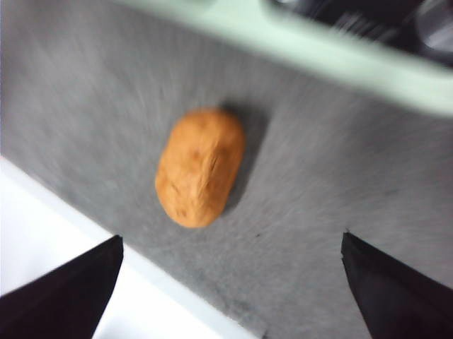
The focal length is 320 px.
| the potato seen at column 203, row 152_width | 6 cm. |
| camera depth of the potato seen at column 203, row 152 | 22 cm. |
